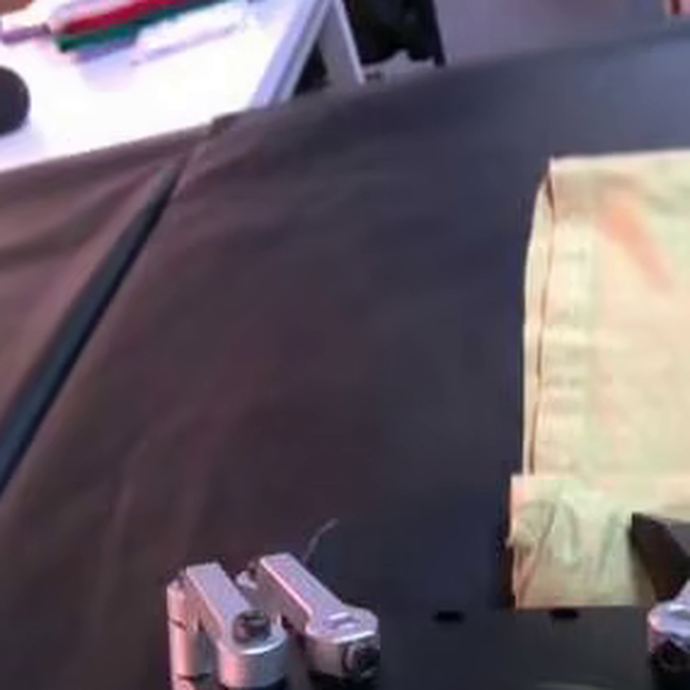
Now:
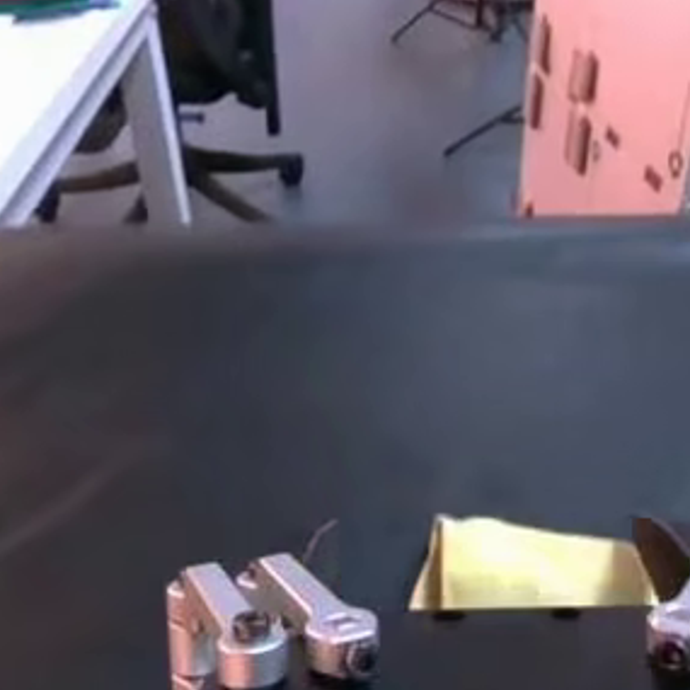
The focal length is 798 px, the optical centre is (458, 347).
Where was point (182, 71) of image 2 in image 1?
[363, 34]
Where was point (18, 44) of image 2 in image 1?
[252, 16]
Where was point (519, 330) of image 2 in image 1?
[579, 93]
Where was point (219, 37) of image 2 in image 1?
[386, 2]
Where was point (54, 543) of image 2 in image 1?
[333, 216]
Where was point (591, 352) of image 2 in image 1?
[624, 95]
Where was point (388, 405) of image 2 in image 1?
[499, 139]
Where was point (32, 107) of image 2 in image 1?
[272, 46]
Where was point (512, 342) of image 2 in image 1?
[574, 99]
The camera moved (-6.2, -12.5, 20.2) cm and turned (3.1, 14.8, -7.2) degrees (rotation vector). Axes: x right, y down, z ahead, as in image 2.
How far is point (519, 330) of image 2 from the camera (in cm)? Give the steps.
In image 1: (579, 93)
Lens distortion: small
With the camera's turn undone = (579, 93) rotated by (-3.1, -14.8, 7.2) degrees = (399, 146)
Disparity in y = 146 − 330 = -184 px
Pixels from centre = 146 − 347 = -201 px
Depth = (focal length × move down − pixels from centre × move ahead) ÷ disparity = (798 × (-12.5) − (-201) × 20.2) ÷ (-184) = (-9975 − (-4060.2)) ÷ (-184) = -5914.8 ÷ (-184) = 32.1 cm
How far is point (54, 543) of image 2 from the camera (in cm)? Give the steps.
In image 1: (333, 216)
Lens distortion: small
With the camera's turn undone = (333, 216) rotated by (-3.1, -14.8, 7.2) degrees = (127, 223)
Disparity in y = 223 − 543 = -320 px
Pixels from centre = 223 − 347 = -124 px
Depth = (focal length × move down − pixels from centre × move ahead) ÷ disparity = (798 × (-12.5) − (-124) × 20.2) ÷ (-320) = (-9975 − (-2504.8)) ÷ (-320) = -7470.2 ÷ (-320) = 23.3 cm
